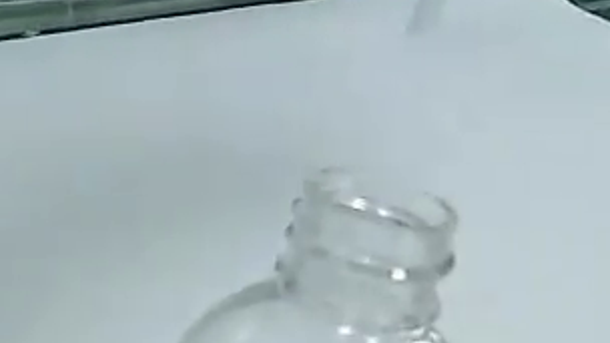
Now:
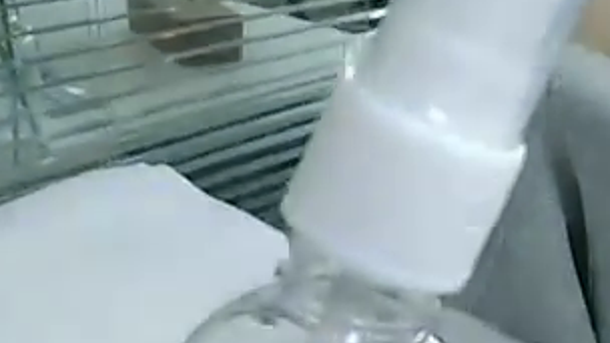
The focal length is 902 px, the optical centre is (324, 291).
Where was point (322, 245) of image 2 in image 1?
moved
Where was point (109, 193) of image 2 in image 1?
out of view
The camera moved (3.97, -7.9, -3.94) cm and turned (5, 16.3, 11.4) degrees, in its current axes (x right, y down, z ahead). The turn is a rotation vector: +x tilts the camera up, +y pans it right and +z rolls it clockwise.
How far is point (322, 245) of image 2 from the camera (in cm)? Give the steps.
In image 1: it moved, so can't triangulate
Estimated depth ≈ 10.7 cm
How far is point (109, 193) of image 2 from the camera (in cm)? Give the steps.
In image 1: out of view, so can't triangulate
Estimated depth ≈ 75.5 cm
